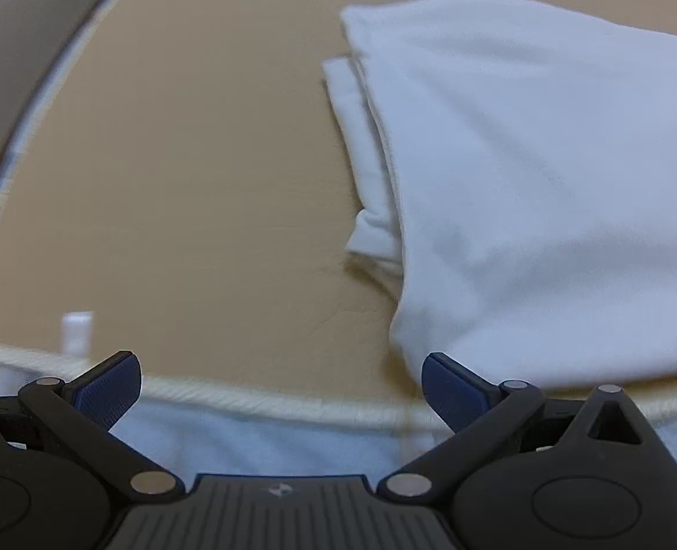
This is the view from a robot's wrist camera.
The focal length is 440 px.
Query: Determine whether the tan mat seen at (x=209, y=124) or the white T-shirt seen at (x=560, y=189) is closer to the camera.
A: the white T-shirt
B: the tan mat
Result: A
Query: Tell me the distance from the viewpoint to the spot at (x=342, y=38).
A: 20.2 centimeters
B: 13.5 centimeters
C: 30.0 centimeters
Result: C
Query: Estimate the camera's range to the spot at (x=228, y=443).
A: 9.8 centimeters
B: 20.0 centimeters
Result: B
Query: For this image, determine the depth of the spot at (x=449, y=324).
A: 18.3 centimeters
B: 26.4 centimeters
Result: A
